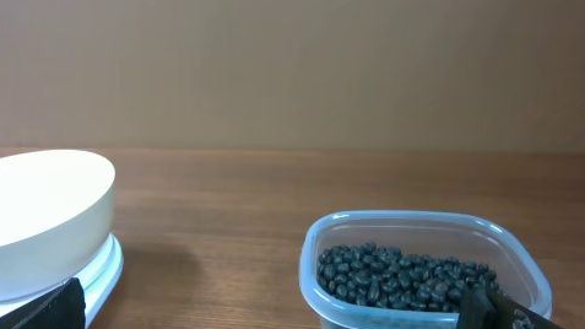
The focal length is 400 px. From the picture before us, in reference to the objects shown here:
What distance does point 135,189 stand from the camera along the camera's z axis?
0.531 meters

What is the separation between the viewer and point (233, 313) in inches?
13.16

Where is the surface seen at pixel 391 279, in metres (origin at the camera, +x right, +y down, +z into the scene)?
(0.070, 0.081, 0.285)

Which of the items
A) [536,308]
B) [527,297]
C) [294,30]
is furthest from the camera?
[294,30]

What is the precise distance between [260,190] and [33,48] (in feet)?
1.421

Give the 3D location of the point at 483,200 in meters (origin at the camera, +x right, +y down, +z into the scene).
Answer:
(0.231, 0.044, 0.489)

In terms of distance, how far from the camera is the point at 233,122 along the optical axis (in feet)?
2.072

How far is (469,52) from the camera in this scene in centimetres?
55.6

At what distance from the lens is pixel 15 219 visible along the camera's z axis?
0.373 meters

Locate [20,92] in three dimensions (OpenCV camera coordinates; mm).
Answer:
(-453, -119, 639)

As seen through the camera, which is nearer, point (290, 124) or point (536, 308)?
point (536, 308)

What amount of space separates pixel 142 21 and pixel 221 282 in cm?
41.0

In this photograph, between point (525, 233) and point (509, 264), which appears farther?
point (525, 233)

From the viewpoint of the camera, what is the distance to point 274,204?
489 millimetres

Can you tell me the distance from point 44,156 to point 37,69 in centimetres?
32.1

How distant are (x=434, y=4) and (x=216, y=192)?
0.383m

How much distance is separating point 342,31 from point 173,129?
30.8cm

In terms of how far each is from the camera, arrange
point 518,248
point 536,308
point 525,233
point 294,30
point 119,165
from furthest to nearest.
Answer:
point 119,165 > point 294,30 > point 525,233 > point 518,248 > point 536,308

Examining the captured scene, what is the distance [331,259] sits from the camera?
0.307 meters

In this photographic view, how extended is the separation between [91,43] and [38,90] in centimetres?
13.3

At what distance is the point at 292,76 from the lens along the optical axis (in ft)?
1.941

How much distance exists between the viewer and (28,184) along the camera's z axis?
0.382m

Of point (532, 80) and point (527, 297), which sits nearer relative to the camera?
point (527, 297)
